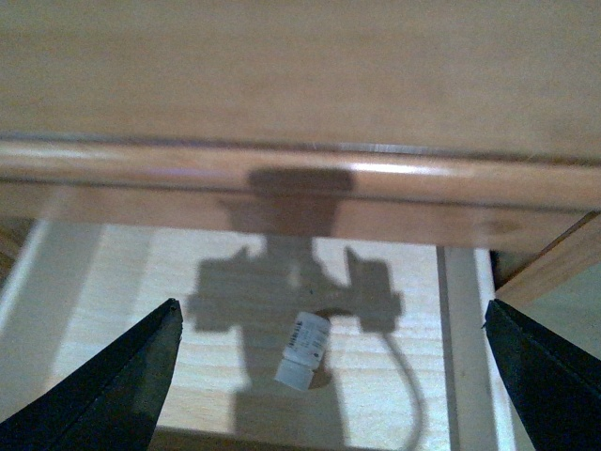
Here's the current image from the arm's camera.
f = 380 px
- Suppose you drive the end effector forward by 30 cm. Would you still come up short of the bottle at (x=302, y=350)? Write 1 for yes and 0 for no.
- 0
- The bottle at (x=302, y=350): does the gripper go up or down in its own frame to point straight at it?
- down
